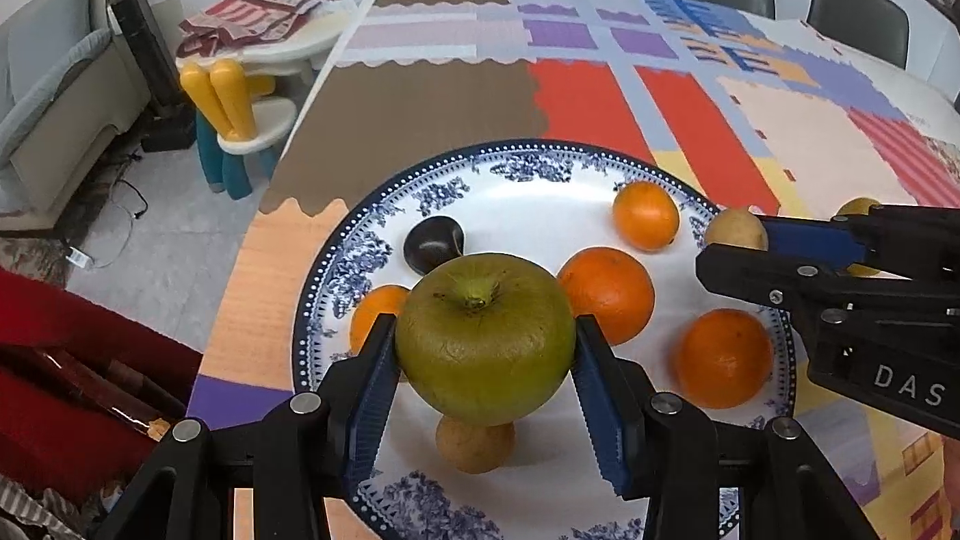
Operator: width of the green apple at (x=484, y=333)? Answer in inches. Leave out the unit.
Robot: 1.8
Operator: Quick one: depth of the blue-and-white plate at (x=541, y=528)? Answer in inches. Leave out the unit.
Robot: 4.3
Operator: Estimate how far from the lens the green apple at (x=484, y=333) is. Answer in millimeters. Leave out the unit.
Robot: 95
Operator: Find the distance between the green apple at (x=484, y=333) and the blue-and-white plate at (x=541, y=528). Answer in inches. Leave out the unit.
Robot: 3.1
